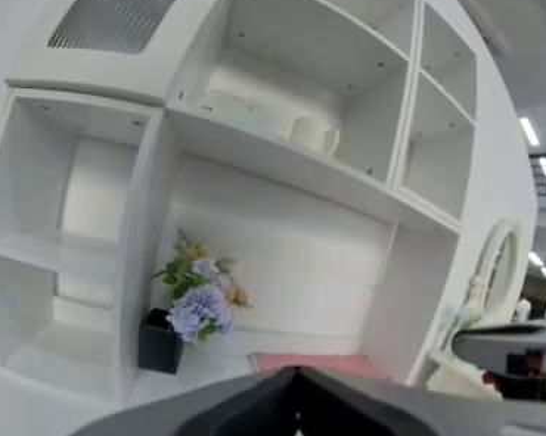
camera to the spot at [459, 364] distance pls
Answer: 0.669 m.
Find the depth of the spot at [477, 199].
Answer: 0.849 m.
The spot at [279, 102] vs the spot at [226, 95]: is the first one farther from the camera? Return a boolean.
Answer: True
